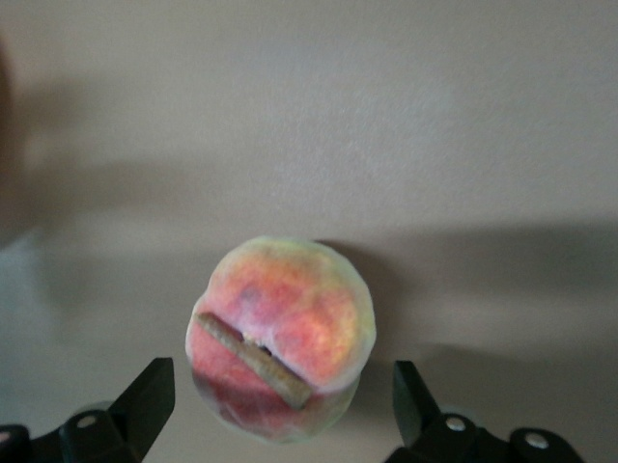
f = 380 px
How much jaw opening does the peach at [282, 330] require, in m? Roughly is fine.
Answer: roughly 0.07 m
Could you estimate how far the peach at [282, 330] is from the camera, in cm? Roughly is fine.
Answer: Approximately 14 cm.
